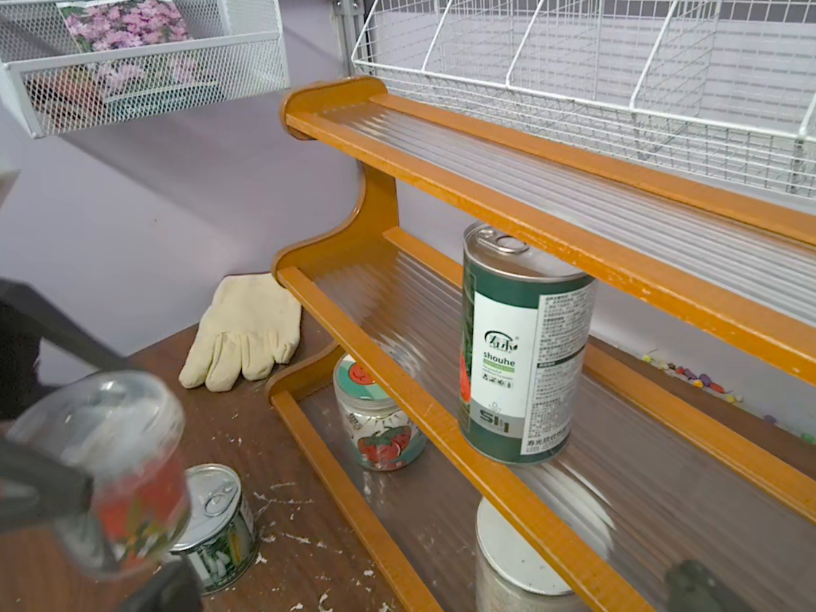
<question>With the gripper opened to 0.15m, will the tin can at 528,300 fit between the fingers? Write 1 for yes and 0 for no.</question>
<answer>1</answer>
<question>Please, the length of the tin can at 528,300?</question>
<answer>around 0.121m</answer>
